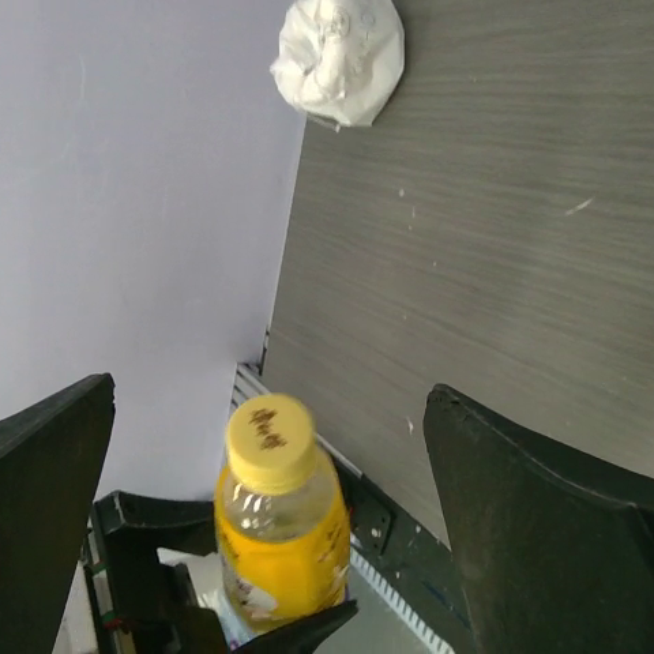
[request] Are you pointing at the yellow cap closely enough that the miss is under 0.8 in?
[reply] no
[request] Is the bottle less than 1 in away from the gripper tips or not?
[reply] no
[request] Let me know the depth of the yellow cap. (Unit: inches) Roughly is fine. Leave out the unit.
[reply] 7
